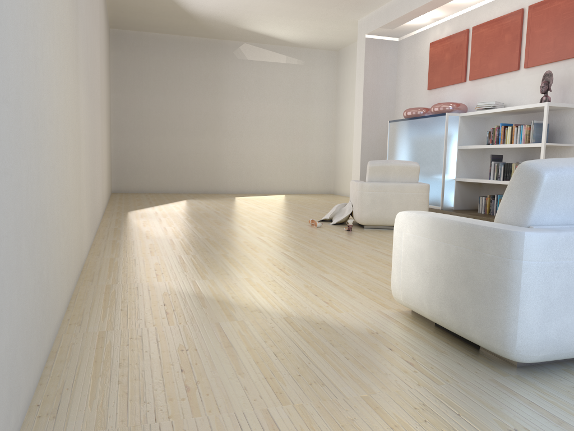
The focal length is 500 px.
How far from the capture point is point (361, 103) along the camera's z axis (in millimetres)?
9600

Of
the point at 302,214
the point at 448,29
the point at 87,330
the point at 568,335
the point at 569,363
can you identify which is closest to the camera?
the point at 568,335

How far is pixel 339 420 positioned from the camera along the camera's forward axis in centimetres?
157

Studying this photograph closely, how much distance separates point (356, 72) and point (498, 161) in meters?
4.07

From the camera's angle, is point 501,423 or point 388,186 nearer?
point 501,423

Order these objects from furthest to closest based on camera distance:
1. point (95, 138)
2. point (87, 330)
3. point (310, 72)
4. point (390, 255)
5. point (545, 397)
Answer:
point (310, 72) > point (95, 138) > point (390, 255) > point (87, 330) > point (545, 397)

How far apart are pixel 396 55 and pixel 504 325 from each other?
861 centimetres

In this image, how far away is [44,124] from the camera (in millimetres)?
1949

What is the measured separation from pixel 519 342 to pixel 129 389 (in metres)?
1.45

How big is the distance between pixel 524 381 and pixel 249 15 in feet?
29.7

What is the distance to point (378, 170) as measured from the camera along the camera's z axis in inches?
241

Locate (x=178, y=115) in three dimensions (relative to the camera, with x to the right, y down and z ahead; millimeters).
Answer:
(-2499, -2305, 11451)

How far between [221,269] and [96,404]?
2084 mm

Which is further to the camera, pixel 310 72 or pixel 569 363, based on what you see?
pixel 310 72

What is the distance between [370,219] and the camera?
6.10 metres

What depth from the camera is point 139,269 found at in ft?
11.9

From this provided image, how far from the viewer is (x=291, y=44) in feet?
39.0

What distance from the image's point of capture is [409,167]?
6.08 meters

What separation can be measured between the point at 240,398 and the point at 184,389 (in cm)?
21

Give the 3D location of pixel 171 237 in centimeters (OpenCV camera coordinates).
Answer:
(-119, 23, 510)

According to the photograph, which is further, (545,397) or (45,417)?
(545,397)

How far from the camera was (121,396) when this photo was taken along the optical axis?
5.54 ft

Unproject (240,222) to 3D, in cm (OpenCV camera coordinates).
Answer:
(-61, 9, 649)
